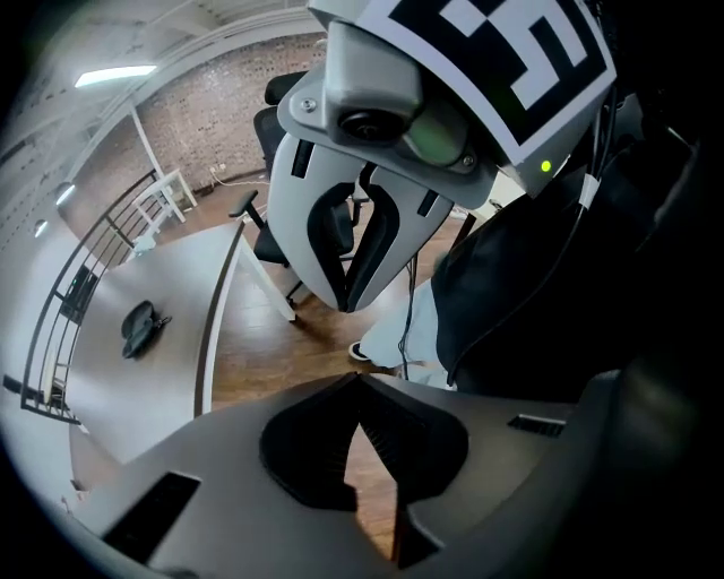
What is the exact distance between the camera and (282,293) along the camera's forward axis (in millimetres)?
1204

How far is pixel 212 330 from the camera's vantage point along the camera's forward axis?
1.079ft

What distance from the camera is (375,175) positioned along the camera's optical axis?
9.3 cm

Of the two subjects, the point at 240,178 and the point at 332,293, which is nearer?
the point at 332,293

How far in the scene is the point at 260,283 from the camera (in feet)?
2.36

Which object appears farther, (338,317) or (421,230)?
(338,317)

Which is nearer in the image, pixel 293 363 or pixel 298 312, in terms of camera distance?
pixel 293 363

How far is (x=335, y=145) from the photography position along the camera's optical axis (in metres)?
0.08

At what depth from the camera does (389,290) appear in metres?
1.23

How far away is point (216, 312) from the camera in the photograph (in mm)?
364

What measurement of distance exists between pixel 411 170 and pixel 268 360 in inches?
46.23

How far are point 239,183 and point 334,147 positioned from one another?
12.478 ft

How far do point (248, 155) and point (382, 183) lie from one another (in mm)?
3838

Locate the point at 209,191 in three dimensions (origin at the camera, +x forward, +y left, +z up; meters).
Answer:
(2.514, 2.940, 1.838)

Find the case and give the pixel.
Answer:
[141,329]

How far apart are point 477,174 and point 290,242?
0.14 m

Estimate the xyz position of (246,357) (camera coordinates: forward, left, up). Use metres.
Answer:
(0.945, 0.725, -0.485)

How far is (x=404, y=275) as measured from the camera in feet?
4.28
